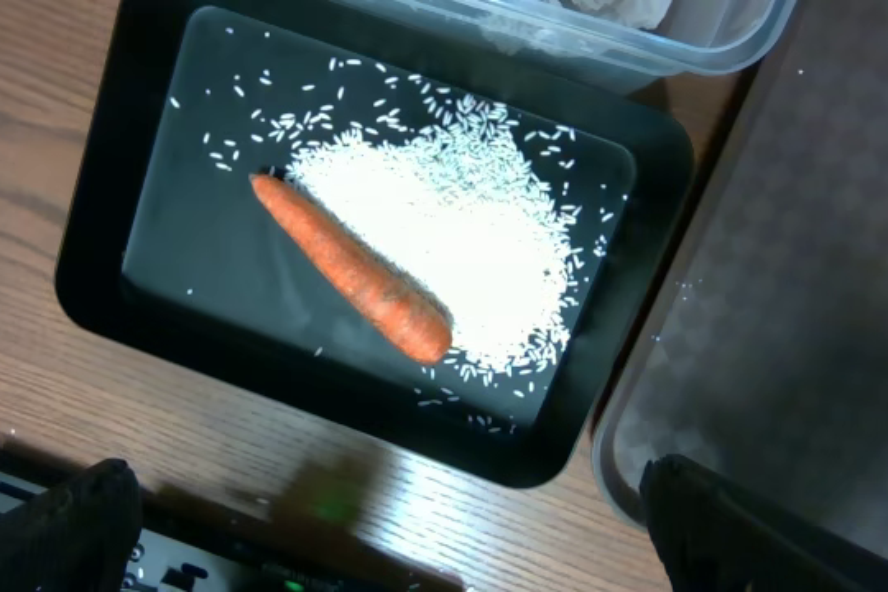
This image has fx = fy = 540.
[INFO] object width the carrot near [403, 314]: 0.025 metres.
[INFO] straight-line distance the carrot near [403, 314] to the black tray near [125, 295]: 0.163 metres.
[INFO] the carrot near [403, 314] length estimate: 0.133 metres.
